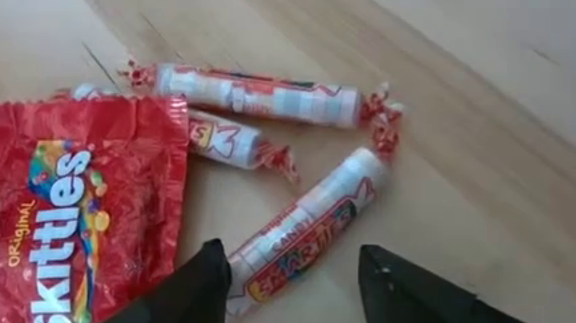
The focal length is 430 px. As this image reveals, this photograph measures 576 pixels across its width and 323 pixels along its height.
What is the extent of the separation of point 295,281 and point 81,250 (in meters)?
0.06

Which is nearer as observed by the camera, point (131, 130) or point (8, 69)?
point (131, 130)

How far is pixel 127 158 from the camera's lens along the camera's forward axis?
119 millimetres

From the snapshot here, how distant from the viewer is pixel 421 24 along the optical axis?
146 mm

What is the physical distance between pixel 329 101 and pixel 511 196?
56mm

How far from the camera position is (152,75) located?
135mm

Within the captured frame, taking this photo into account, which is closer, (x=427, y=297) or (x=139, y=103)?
(x=427, y=297)

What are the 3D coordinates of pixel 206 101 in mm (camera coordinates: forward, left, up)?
(129, 24, 18)

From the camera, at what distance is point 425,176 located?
12.5cm

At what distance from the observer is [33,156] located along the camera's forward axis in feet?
0.41

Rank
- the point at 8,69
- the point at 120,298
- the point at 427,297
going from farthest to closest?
the point at 8,69
the point at 120,298
the point at 427,297

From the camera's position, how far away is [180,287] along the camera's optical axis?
77 millimetres

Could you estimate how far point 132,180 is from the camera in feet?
0.38

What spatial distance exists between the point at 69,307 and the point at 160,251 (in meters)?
0.03

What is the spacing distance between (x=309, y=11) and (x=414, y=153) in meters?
0.06

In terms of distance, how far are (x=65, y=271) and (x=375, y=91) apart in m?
0.10

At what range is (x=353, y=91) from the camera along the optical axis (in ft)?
0.41

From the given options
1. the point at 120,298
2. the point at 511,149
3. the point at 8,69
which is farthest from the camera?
the point at 8,69

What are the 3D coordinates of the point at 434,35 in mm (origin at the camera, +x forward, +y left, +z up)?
(144, -47, 40)

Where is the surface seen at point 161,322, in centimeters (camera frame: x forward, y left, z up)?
(6.4, 1.9, -2.5)

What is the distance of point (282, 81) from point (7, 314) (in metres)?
0.10

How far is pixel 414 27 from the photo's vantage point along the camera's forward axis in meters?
0.15
